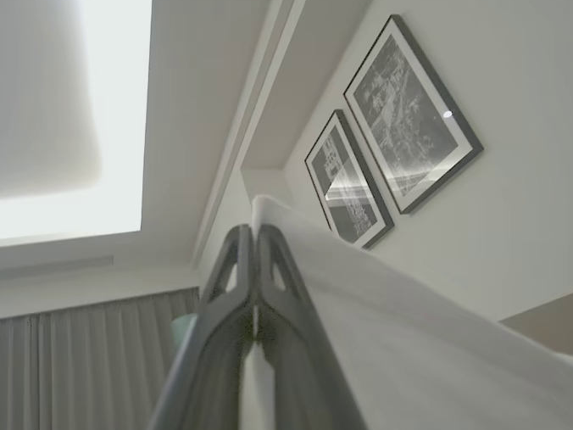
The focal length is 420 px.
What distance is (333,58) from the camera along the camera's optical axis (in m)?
1.896

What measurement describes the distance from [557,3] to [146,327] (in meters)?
3.673

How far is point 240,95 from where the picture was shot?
2272mm

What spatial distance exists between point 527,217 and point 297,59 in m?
1.144

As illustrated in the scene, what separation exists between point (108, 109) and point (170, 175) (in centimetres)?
66.0

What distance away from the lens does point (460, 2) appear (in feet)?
4.228

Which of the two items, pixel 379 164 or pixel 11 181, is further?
pixel 11 181

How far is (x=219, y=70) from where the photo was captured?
206.9cm

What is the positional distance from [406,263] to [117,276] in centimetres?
302.6

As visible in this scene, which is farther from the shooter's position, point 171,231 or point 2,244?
point 171,231

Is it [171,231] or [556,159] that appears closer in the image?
[556,159]

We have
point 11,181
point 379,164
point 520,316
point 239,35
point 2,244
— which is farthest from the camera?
point 2,244

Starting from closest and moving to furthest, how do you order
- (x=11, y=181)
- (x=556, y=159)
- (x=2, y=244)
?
1. (x=556, y=159)
2. (x=11, y=181)
3. (x=2, y=244)

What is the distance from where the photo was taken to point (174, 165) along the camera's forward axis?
267.8 centimetres

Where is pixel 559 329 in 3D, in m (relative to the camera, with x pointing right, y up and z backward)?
(0.536, -0.225, -0.853)

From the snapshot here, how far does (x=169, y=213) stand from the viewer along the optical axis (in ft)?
10.551

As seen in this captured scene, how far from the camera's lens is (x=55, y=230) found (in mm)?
2999

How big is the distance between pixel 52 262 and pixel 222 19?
264.3 cm

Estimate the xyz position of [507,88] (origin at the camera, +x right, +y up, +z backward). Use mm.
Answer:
(612, 352, -1182)

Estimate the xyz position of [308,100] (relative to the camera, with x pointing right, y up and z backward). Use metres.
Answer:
(0.112, 0.583, -2.107)

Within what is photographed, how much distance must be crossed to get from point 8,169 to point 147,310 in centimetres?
189.9

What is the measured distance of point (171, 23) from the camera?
68.96 inches

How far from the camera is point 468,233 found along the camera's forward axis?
4.477ft
